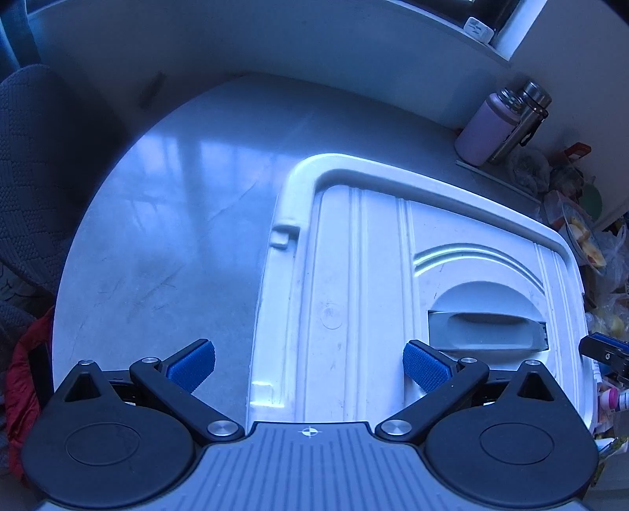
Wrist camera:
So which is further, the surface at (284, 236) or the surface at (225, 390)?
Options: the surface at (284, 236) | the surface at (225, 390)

the surface at (225, 390)

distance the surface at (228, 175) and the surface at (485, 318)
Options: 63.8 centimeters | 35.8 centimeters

35.8 centimeters

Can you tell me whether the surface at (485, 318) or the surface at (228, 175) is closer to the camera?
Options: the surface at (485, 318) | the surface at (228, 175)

the surface at (485, 318)

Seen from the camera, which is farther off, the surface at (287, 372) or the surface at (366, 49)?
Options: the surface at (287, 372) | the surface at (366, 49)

the surface at (366, 49)

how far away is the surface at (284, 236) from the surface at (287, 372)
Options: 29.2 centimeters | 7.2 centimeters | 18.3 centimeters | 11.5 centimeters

7.2 centimeters

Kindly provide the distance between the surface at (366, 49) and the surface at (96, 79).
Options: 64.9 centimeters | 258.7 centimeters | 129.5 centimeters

64.9 centimeters

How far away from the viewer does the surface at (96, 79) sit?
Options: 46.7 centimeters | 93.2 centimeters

46.7 centimeters

